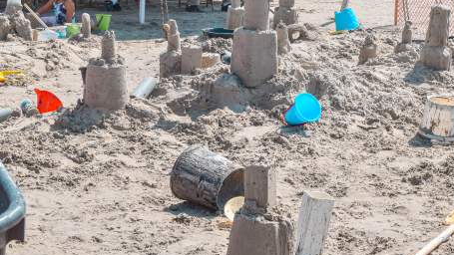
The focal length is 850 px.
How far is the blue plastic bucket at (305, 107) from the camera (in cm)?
711.7
